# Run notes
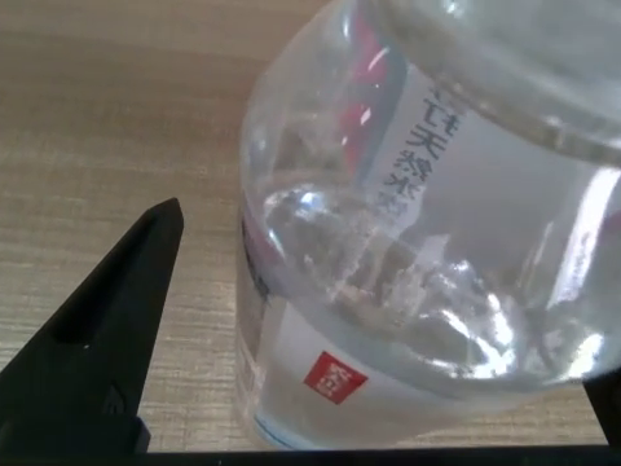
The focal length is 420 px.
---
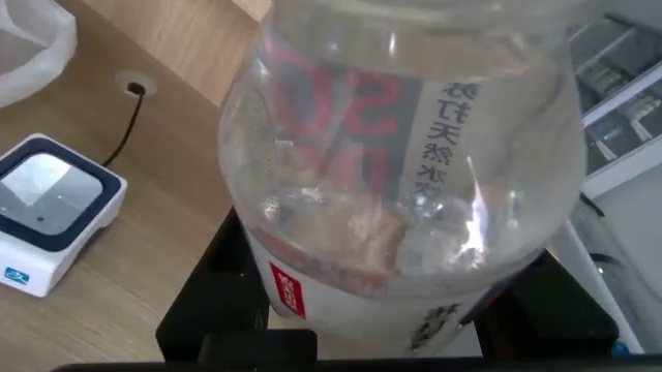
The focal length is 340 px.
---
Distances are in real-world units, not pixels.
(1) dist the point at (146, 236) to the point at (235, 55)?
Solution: About 310 mm.
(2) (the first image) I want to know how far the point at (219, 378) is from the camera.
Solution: About 186 mm.
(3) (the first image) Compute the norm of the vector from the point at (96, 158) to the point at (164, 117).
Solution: About 49 mm.
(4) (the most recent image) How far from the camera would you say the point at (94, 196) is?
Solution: About 330 mm.
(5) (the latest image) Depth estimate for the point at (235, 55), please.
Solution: About 544 mm.
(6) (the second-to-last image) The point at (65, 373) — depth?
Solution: About 69 mm.
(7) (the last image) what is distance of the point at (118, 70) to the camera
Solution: About 527 mm.
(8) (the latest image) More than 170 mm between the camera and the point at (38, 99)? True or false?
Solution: True.
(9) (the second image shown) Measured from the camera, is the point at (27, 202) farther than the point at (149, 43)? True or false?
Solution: False.
